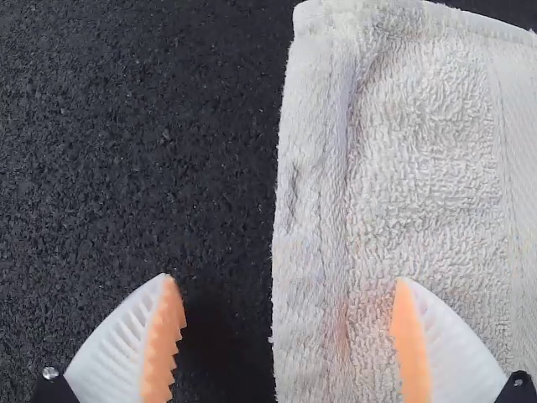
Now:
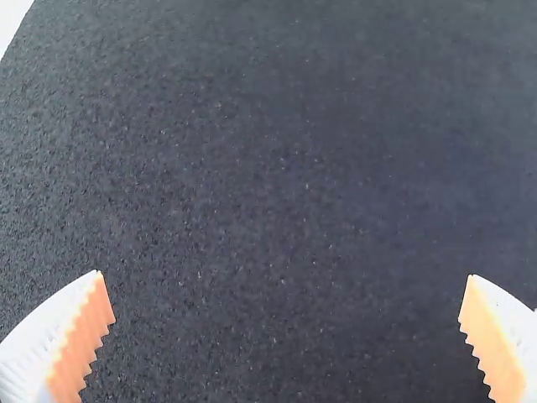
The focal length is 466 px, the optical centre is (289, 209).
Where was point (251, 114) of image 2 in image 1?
[241, 148]
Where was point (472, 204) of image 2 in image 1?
out of view
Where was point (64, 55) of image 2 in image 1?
out of view
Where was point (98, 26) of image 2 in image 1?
out of view
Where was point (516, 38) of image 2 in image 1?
out of view
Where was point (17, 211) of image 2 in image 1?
out of view
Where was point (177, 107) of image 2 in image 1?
[84, 155]
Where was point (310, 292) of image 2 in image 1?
out of view
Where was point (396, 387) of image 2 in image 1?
out of view
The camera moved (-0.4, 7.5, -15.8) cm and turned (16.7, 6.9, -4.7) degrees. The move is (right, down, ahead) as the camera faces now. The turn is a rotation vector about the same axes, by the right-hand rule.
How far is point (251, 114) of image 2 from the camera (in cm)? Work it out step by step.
Same point in image 1: (241, 148)
Lens distortion: small
Without the rotation = (241, 148) rotated by (-16.7, -6.9, 4.7) degrees = (182, 279)
Shift in y = 279 - 114 = 165 px
Pixels from centre = 279 - 209 = 70 px
Depth = (focal length * move down - pixels from centre * move ahead) / shift = (466 * 7.5 - 70 * (-15.8)) / 165 = (3495 - (-1106)) / 165 = 4601 / 165 = 27.9 cm
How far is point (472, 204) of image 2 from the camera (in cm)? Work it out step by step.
Same point in image 1: out of view, so can't triangulate
Estimated depth ≈ 27.2 cm
